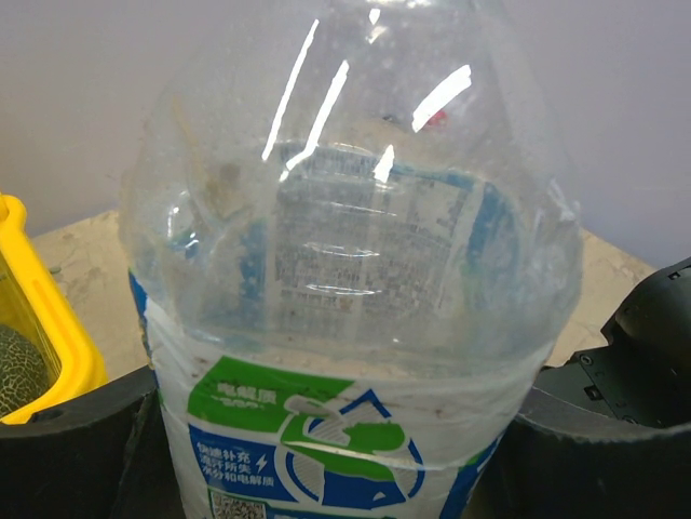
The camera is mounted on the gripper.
Q1. Is the surface at (665, 283) less than 20 in away from where the picture was taken?
(1) No
(2) Yes
A1. 2

Q2. Checking: how far is the surface at (37, 307) from my camera right now?
(1) 7 in
(2) 2 in
(3) 4 in
A2. 1

Q3. Is the surface at (610, 143) more in the foreground than the surface at (111, 481)?
(1) No
(2) Yes
A3. 1

Q4. I need to know if the surface at (10, 198) is closer than 6 in to the camera.
(1) Yes
(2) No
A4. 2

Q5. How far away does the surface at (43, 418) sit from the point where this was shot?
(1) 3 in
(2) 2 in
A5. 1

Q6. Let me know the depth of the surface at (130, 421).
(1) 3 in
(2) 6 in
A6. 1

Q7. What is the true 3D distance from the surface at (10, 198) to the surface at (111, 481)?
(1) 9 in
(2) 5 in
(3) 2 in
(4) 20 in
A7. 1

Q8. Taking depth into account, what's the distance between the surface at (43, 418) and the surface at (610, 143)?
(1) 61 in
(2) 117 in
(3) 32 in
(4) 226 in
A8. 3

